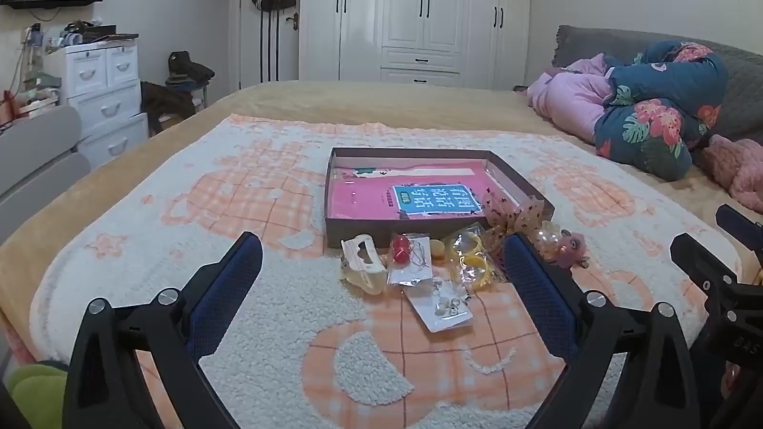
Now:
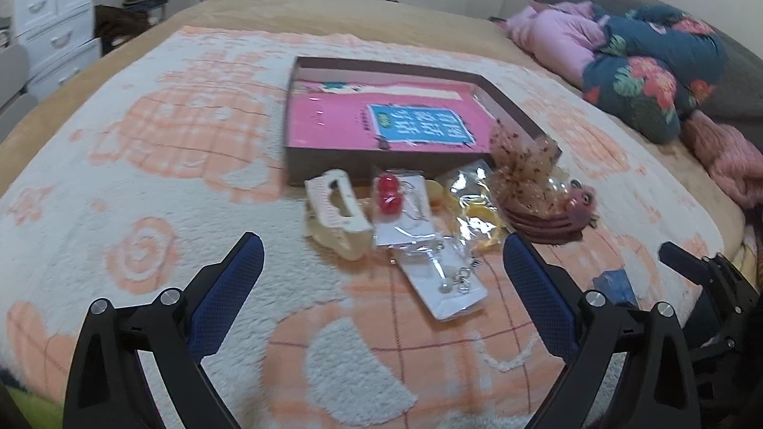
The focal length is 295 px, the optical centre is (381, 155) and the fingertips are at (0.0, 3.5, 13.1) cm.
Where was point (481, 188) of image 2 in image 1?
[475, 243]
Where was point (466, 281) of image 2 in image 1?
[457, 307]
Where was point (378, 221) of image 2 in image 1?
[392, 268]
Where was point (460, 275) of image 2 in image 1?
[451, 303]
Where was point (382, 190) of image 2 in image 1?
[396, 246]
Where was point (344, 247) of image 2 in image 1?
[368, 286]
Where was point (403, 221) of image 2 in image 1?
[410, 267]
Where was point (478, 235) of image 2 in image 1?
[471, 278]
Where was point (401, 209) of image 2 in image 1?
[409, 259]
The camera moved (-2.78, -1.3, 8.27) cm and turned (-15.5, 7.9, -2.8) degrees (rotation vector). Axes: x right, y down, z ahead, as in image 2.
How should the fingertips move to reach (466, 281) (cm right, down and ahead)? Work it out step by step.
Same point in image 1: (457, 307)
Lens distortion: too large to triangulate
Estimated depth ≈ 17.0 cm
Right of the camera ≈ 5.4 cm
Down from the camera ≈ 8.0 cm
From the fingertips = (right, down, depth) - fingertips = (5.4, 8.0, 17.0) - (0.0, 3.5, 13.1) = (5.4, 4.5, 3.9) cm
Is that point where the fingertips would close? no
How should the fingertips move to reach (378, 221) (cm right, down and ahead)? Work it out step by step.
Same point in image 1: (392, 268)
Lens distortion: too large to triangulate
Estimated depth ≈ 19.5 cm
Right of the camera = (x - centre x) × depth / focal length = (378 - 381) × 19.5 / 295 = -0.2 cm
Down from the camera = (y - centre y) × depth / focal length = (221 - 155) × 19.5 / 295 = 4.4 cm
From the fingertips = (right, down, depth) - fingertips = (-0.2, 4.4, 19.5) - (0.0, 3.5, 13.1) = (-0.2, 0.9, 6.4) cm
Is that point where the fingertips would close? no
